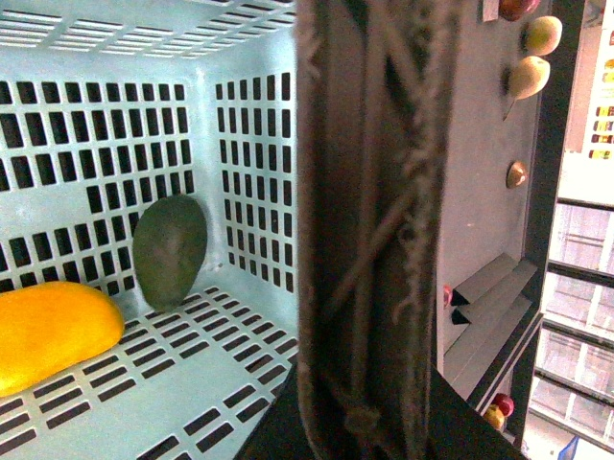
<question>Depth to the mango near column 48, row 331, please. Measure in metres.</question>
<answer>0.248 metres or so.</answer>
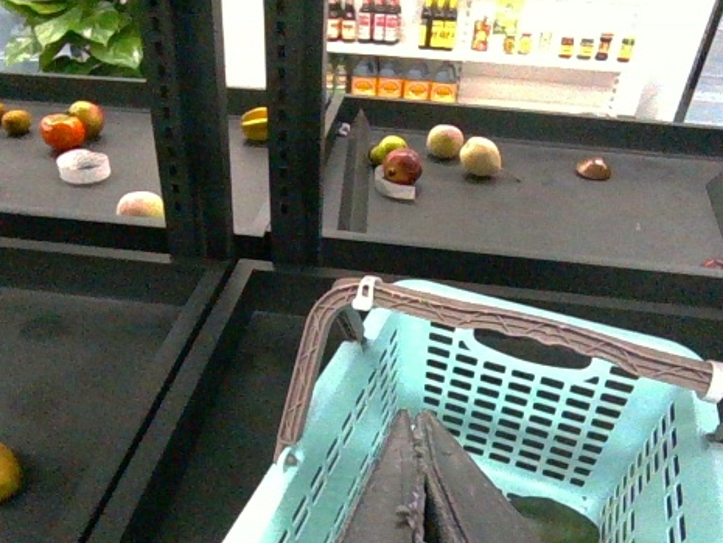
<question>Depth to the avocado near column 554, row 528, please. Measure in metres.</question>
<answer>0.558 metres or so.</answer>
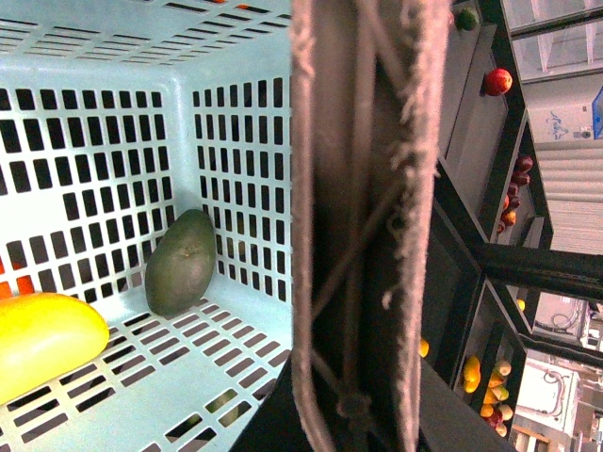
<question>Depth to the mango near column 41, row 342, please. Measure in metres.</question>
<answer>0.239 metres or so.</answer>
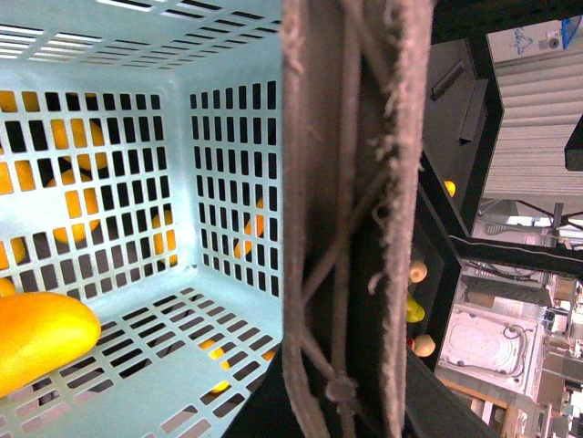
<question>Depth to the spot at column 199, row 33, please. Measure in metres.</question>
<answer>0.216 metres or so.</answer>
